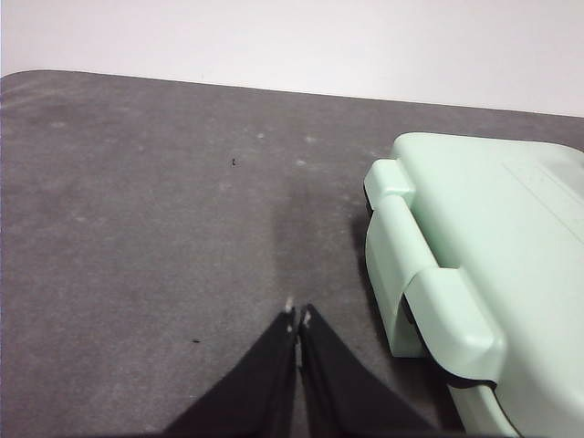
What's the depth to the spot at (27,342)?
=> Close to 23 centimeters.
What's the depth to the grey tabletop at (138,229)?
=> Close to 33 centimeters.
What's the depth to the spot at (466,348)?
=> Close to 17 centimeters.
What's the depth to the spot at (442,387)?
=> Close to 24 centimeters.
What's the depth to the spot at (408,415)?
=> Close to 7 centimeters.
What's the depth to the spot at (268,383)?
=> Close to 8 centimeters.
